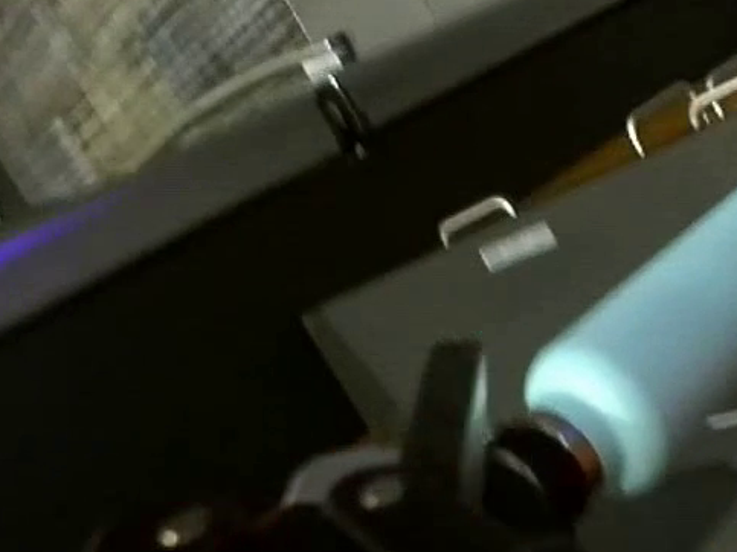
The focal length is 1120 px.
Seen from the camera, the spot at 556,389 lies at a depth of 46.7 cm.
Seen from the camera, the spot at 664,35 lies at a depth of 133.8 cm.
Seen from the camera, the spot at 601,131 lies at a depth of 125.4 cm.
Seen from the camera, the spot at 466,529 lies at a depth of 11.0 cm.
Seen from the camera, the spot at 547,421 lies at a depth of 45.4 cm.
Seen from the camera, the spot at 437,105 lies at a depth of 116.1 cm.
